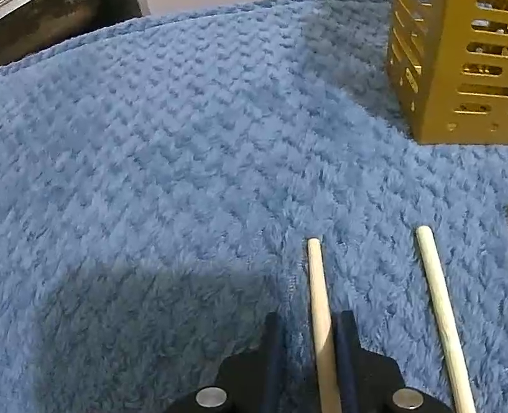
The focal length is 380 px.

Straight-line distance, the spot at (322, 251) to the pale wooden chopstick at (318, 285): 15 millimeters.
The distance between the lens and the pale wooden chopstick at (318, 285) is 128 millimeters.
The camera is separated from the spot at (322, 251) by 138 millimeters.
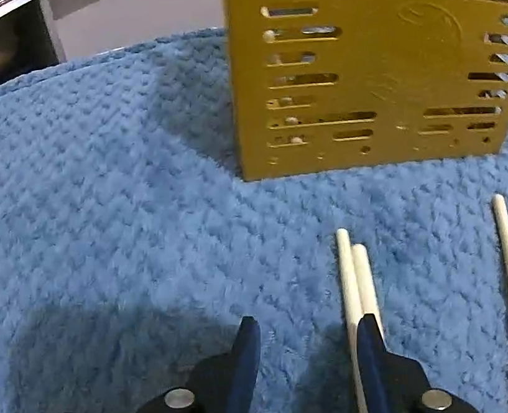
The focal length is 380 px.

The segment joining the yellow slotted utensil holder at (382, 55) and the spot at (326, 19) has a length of 30 millimeters.
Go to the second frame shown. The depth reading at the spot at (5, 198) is 198 millimeters.
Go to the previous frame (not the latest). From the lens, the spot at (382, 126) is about 176 millimeters away.
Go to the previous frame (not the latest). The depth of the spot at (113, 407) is 113 millimeters.
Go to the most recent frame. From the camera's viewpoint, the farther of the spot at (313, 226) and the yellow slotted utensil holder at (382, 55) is the spot at (313, 226).
